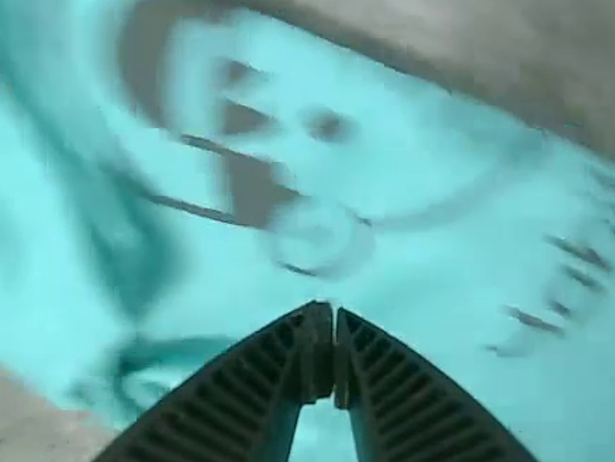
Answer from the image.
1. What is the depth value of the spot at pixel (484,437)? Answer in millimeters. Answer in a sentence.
The estimated depth of the spot at pixel (484,437) from the camera is 92 mm.
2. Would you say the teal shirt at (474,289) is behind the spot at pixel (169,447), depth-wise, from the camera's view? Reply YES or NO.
YES
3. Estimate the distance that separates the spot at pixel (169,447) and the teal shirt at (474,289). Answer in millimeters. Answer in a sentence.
The distance separating the spot at pixel (169,447) and the teal shirt at (474,289) is roughly 123 mm.
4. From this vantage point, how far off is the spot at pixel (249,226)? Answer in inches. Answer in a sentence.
Seen from the camera, the spot at pixel (249,226) lies at a depth of 7.6 in.
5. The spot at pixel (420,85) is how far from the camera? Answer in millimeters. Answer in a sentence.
Looking through the camera, the spot at pixel (420,85) is about 171 mm away.
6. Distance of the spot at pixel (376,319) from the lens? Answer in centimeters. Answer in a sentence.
In camera coordinates, the spot at pixel (376,319) has a depth of 20.0 cm.
